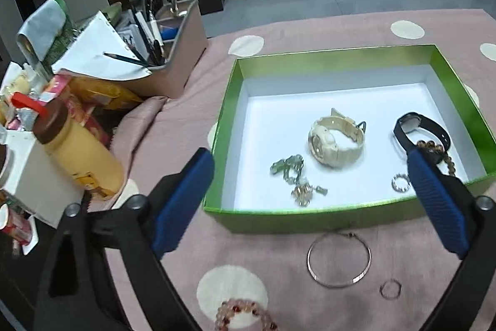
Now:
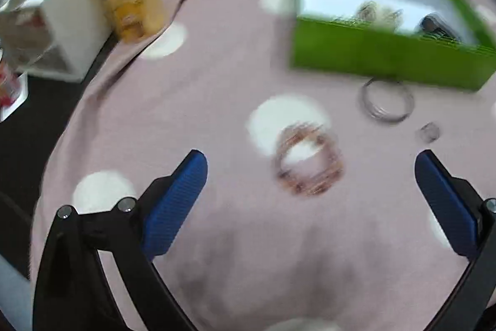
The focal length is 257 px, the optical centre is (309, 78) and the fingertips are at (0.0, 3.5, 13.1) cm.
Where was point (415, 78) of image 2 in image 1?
[378, 225]
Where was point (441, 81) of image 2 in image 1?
[412, 217]
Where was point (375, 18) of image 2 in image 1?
[325, 149]
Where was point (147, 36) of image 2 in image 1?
[110, 196]
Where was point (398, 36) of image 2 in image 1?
[341, 211]
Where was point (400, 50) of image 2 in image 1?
[348, 216]
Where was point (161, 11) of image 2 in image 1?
[116, 168]
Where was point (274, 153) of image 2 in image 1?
[216, 321]
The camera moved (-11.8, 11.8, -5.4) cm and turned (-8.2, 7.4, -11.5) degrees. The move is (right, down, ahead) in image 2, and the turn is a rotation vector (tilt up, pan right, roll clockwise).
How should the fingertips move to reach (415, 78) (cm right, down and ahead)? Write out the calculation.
In image 1: (378, 225)
Lens distortion: too large to triangulate
Depth by eye ≈ 29.4 cm
Right of the camera ≈ 12.9 cm
Down from the camera ≈ 0.1 cm
Offset = (right, down, depth) − fingertips = (12.9, 0.1, 29.4) − (0.0, 3.5, 13.1) = (12.9, -3.4, 16.3) cm
Between the fingers? no
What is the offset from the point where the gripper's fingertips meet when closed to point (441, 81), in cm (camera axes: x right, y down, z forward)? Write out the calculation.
In image 1: (412, 217)
Lens distortion: too large to triangulate
Depth by eye ≈ 29.9 cm
Right of the camera ≈ 16.9 cm
Down from the camera ≈ 0.5 cm
Offset = (right, down, depth) − fingertips = (16.9, 0.5, 29.9) − (0.0, 3.5, 13.1) = (16.9, -3.0, 16.8) cm
Between the fingers? no
